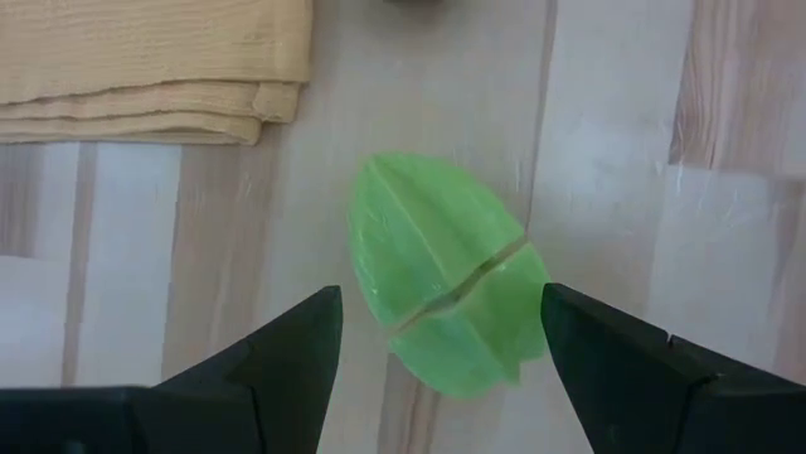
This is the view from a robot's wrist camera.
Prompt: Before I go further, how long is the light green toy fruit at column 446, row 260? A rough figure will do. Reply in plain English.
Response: Roughly 0.07 m.

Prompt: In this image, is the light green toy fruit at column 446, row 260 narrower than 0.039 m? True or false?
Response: False.

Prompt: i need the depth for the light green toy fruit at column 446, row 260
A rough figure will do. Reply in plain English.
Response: Around 0.11 m.

